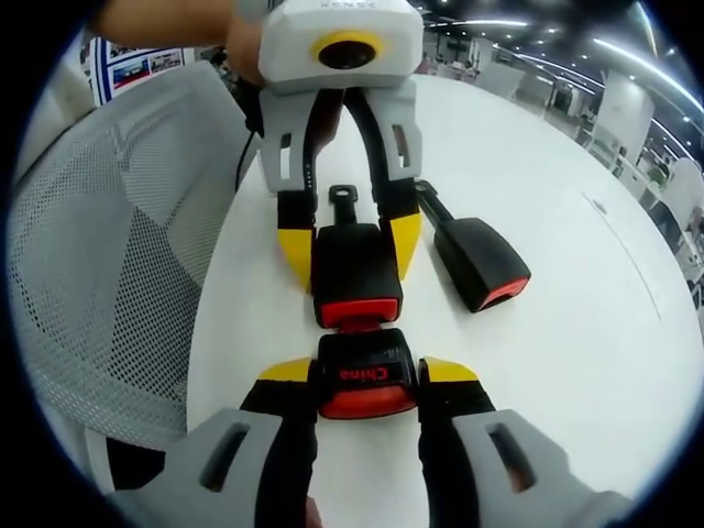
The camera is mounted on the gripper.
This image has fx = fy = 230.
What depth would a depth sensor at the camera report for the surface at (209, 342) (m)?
0.136
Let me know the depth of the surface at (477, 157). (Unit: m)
0.314
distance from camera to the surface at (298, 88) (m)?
0.092
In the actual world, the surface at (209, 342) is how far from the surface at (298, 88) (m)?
0.171
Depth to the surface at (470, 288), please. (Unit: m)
0.149
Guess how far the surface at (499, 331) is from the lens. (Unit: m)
0.149
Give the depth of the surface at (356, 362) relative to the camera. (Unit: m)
0.112
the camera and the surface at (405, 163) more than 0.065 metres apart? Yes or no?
Yes
